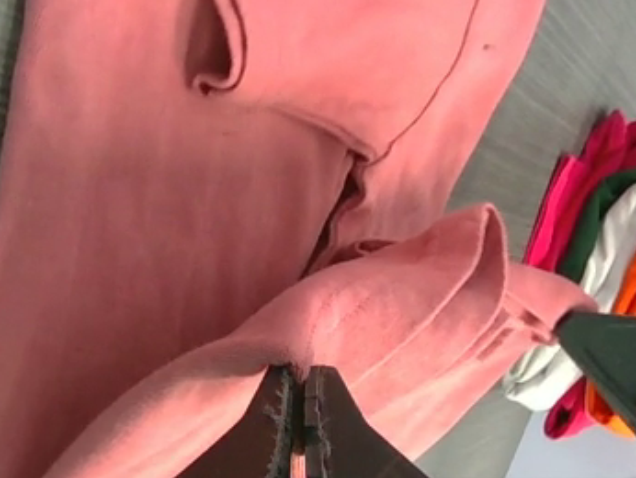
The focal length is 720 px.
distance camera to the spot at (285, 445): 99 millimeters
the spot at (434, 2) z distance from camera: 264 millimeters
viewer distance to the spot at (2, 383): 183 millimeters
the spot at (34, 442) depth: 196 millimeters
distance from camera to the spot at (568, 160): 505 millimeters
